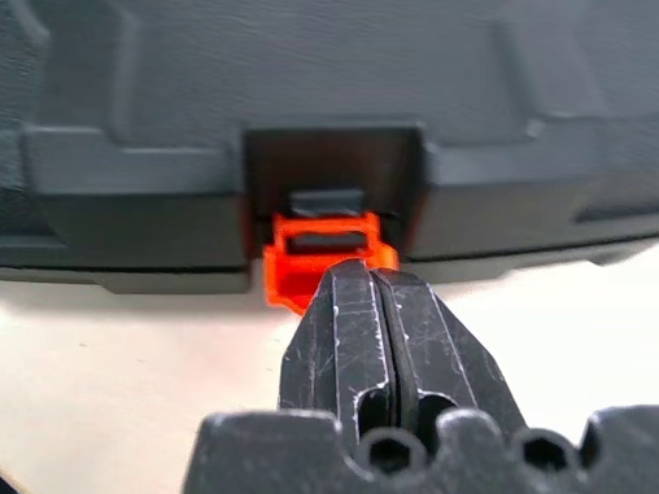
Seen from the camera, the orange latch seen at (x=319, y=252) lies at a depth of 100 millimetres.
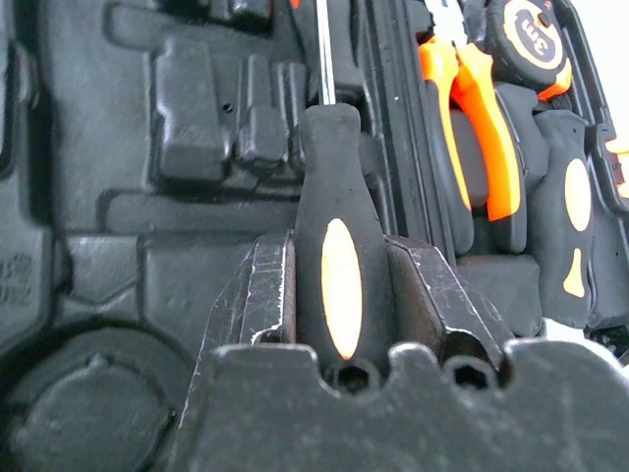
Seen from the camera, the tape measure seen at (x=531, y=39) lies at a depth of 191 millimetres.
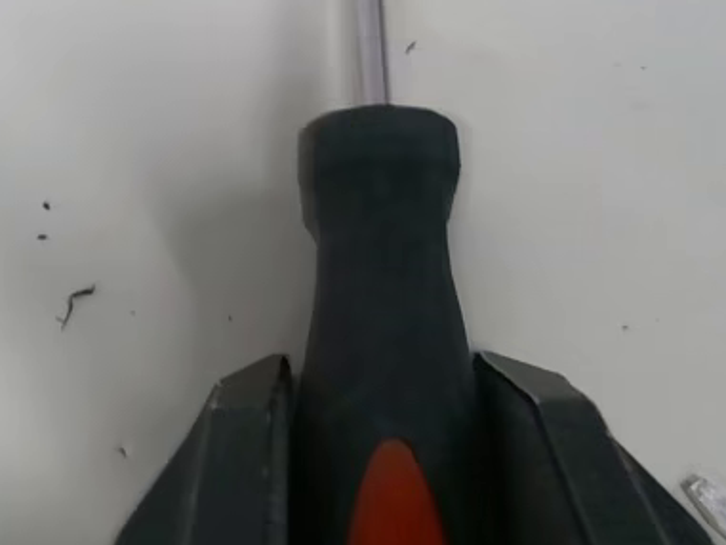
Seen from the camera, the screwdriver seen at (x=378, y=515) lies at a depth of 71 millimetres.
